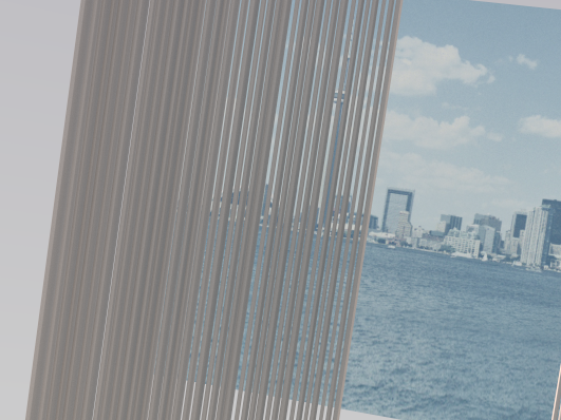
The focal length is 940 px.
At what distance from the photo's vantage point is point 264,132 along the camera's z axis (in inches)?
131

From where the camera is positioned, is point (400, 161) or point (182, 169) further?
point (400, 161)

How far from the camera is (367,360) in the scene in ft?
107

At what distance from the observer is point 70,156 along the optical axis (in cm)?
316

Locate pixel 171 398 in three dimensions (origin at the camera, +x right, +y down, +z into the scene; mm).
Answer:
(-381, 660, 3262)

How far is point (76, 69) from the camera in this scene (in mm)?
3133

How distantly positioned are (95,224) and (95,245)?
0.25 feet

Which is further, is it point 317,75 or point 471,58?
point 471,58

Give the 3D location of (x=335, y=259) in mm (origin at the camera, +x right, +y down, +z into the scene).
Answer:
(200, 179, 3403)

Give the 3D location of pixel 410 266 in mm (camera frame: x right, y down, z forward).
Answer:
(4529, 1966, 32438)

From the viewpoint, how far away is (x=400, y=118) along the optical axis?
32.8 m

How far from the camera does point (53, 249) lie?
313 centimetres

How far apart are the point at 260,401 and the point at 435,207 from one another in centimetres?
2952

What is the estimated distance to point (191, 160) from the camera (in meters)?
3.28

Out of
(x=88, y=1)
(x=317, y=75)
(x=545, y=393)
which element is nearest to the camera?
(x=88, y=1)

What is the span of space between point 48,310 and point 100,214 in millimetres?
365

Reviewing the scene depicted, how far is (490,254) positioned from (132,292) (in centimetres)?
2963

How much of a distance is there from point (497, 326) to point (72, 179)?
29.9 meters

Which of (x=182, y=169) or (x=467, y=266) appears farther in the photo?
(x=467, y=266)

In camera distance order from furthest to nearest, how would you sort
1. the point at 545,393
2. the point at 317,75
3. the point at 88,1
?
the point at 545,393 > the point at 317,75 > the point at 88,1

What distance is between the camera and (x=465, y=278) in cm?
3197

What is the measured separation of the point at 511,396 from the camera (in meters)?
31.4

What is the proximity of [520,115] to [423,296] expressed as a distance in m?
6.99
